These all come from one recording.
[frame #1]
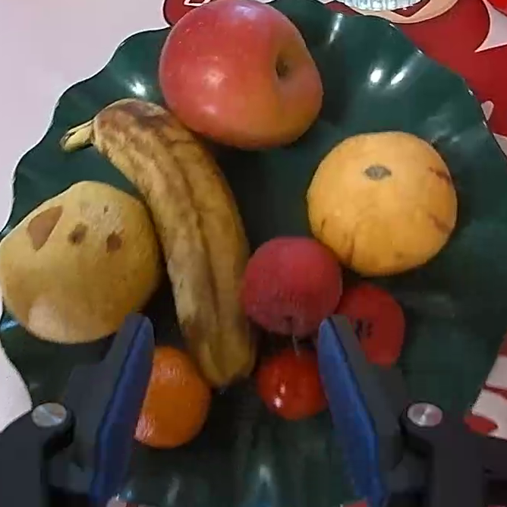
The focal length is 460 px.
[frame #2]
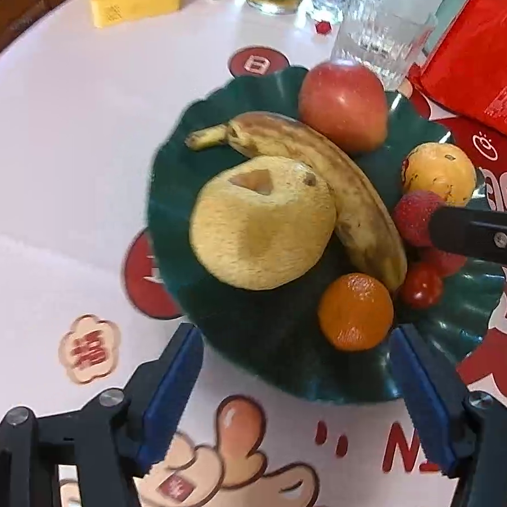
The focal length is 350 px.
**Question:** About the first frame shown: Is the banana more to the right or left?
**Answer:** Left.

